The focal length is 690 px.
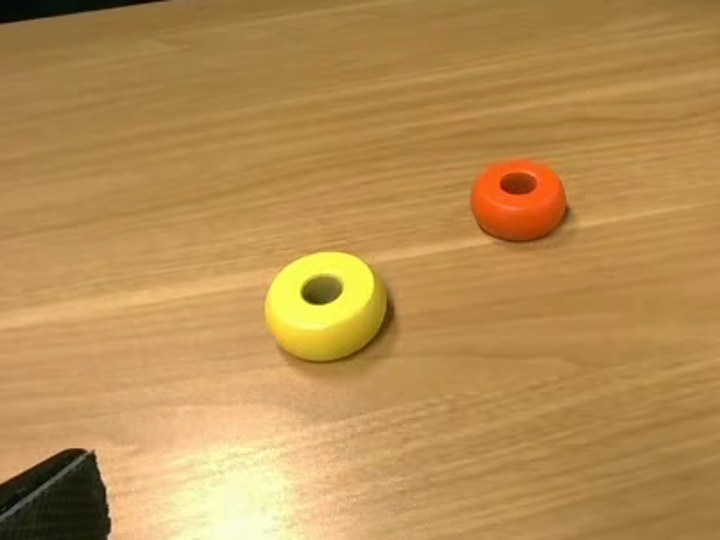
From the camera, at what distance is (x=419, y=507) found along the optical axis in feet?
0.747

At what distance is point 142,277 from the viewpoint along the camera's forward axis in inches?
12.96

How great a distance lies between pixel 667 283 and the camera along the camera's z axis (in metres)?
0.281

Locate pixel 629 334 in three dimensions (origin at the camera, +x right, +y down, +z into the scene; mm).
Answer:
(106, 26, 265)

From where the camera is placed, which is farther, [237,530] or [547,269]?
[547,269]

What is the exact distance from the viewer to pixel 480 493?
22.8 cm

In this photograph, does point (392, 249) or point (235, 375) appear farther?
point (392, 249)

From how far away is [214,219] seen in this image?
0.355 m

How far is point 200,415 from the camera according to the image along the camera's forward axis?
26.8 centimetres

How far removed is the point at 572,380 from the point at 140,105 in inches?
13.00

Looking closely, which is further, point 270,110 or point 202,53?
point 202,53

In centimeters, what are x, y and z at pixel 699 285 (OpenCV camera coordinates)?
(14.2, 0.6, 27.7)

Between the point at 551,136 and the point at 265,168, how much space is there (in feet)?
0.515

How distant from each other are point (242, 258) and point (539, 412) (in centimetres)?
15.6

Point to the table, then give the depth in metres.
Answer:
(136, 180), 0.389 metres

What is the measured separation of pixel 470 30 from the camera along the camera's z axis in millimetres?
472

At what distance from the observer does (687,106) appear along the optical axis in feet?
1.220

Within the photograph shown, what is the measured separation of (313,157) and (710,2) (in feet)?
1.020
